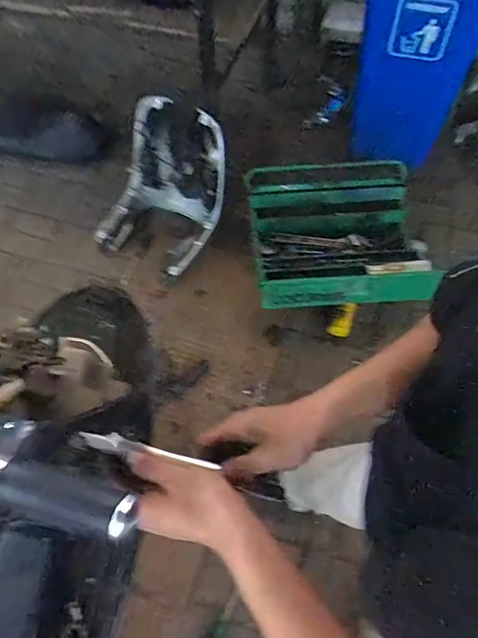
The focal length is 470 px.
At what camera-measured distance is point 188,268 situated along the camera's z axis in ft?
5.481

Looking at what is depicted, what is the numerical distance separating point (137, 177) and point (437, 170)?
1.153 meters

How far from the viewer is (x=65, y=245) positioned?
1728 millimetres

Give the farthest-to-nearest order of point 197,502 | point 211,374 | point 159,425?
point 211,374
point 159,425
point 197,502

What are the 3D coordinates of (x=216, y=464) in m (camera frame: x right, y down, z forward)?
(-0.020, 0.130, 0.420)

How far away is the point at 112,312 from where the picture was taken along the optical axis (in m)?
1.081

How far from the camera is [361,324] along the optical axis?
1.543 meters

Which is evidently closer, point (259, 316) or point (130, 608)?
point (130, 608)

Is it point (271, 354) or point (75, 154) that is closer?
point (271, 354)

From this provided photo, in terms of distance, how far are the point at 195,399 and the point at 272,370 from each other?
0.275 metres

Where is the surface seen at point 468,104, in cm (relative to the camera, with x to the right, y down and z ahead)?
(90.0, -84.3, 184.4)

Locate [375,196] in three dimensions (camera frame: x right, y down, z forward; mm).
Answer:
(482, -435, 1660)

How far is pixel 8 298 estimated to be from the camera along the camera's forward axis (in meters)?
1.742

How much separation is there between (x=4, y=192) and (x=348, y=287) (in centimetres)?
157.0

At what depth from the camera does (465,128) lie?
183.9 cm

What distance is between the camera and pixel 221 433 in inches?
16.43

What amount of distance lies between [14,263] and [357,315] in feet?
4.090

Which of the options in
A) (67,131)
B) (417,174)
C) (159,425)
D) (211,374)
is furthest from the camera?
(67,131)

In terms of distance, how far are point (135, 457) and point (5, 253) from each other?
5.224ft

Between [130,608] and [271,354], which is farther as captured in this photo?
[271,354]

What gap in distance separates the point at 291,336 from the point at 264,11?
46.96 inches

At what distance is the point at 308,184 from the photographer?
1.645m

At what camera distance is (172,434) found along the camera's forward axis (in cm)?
137.8
